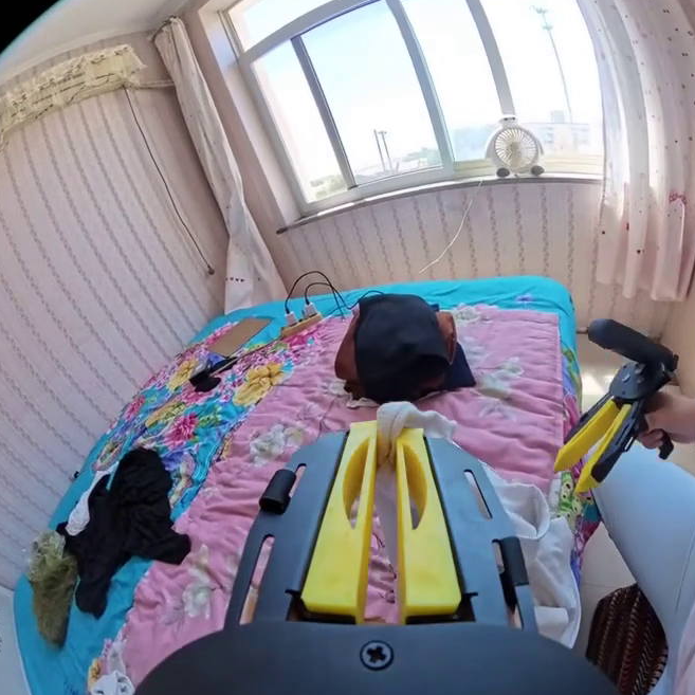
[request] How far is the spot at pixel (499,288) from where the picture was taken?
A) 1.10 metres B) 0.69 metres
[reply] A
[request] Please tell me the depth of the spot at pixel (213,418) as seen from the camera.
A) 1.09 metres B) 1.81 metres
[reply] A
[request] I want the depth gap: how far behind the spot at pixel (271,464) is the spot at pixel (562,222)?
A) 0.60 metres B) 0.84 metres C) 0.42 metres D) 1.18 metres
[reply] A
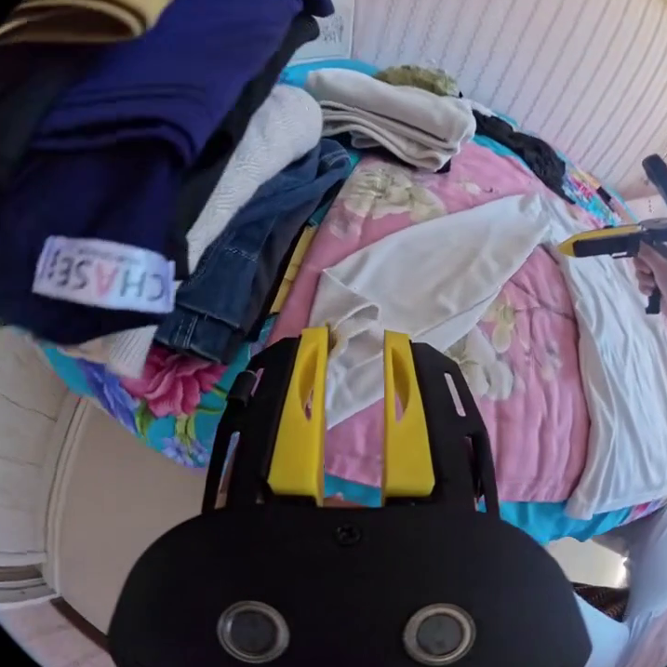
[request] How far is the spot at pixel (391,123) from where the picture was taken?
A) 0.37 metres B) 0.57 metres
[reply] A
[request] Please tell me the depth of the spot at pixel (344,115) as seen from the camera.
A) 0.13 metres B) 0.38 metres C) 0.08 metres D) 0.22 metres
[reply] B
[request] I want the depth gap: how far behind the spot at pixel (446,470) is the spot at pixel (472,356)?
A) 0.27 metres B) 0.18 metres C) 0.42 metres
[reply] B
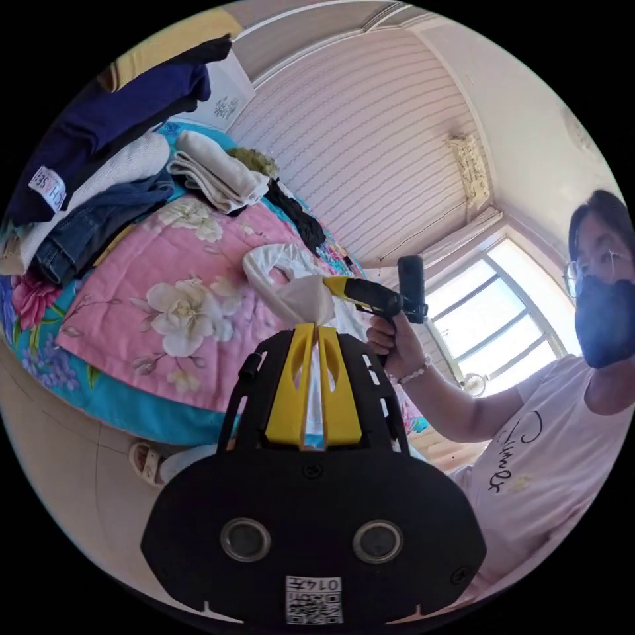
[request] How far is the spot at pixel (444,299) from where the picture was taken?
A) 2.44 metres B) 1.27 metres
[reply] A
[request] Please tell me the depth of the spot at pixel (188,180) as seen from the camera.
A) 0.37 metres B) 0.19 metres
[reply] A
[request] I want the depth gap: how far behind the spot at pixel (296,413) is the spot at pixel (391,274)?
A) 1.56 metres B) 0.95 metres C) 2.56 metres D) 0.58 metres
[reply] C
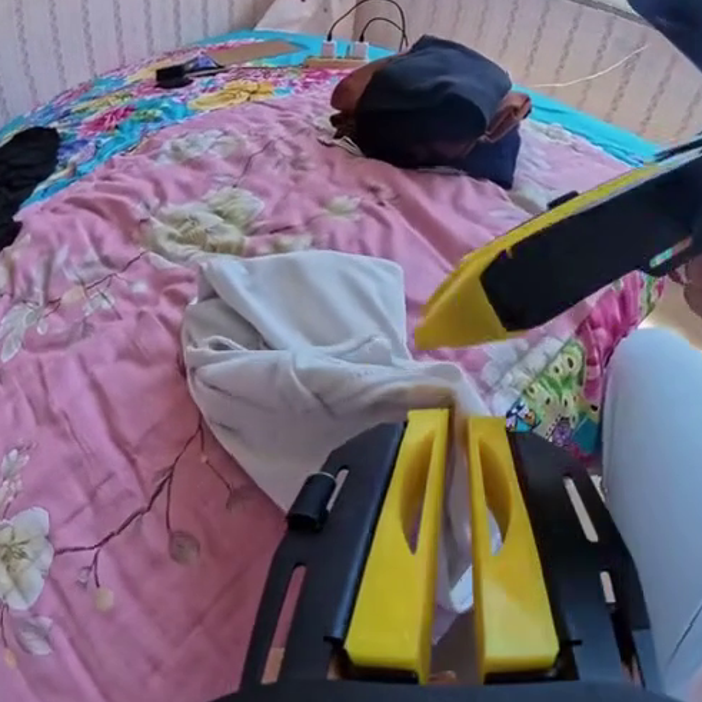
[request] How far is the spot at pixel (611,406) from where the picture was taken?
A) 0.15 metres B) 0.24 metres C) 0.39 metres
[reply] C
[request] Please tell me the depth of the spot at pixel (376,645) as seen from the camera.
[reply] 0.06 metres
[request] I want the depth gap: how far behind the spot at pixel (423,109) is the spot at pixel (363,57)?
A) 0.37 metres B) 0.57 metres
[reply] B
